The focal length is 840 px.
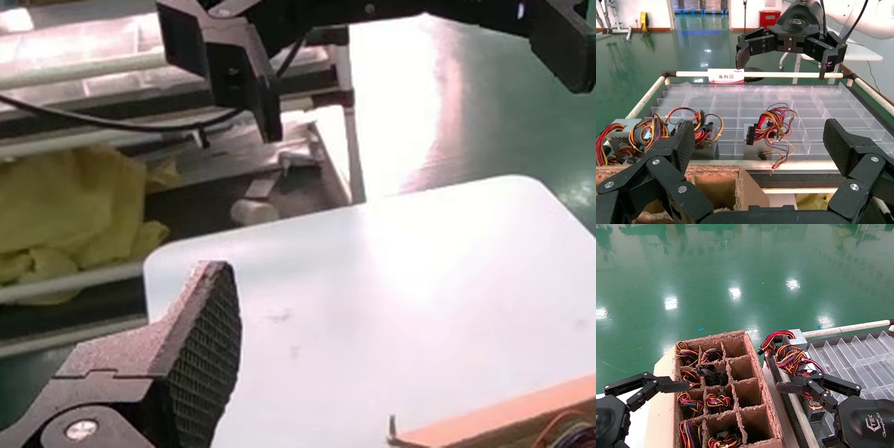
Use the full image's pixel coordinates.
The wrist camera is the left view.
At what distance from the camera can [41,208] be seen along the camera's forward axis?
1.545 metres

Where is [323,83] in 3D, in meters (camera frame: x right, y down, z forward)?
(0.046, -0.228, 1.371)

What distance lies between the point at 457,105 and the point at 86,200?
2.032 meters

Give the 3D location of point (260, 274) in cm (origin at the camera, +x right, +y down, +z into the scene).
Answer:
(-4.3, 6.5, 109.1)

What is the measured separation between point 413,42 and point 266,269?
118.78 inches

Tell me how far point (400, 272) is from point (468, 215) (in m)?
0.161

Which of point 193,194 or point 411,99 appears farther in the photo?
point 411,99

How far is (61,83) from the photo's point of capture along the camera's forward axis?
1.393 meters

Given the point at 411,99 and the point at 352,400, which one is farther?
the point at 411,99

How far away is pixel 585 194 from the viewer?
103.30 inches

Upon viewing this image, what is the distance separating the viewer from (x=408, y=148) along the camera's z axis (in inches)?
119.46

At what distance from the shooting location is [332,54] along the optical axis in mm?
1375

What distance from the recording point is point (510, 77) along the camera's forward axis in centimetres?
346.0

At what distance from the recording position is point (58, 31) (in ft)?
5.468

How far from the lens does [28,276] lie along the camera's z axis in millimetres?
1516

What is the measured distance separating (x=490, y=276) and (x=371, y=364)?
209 millimetres
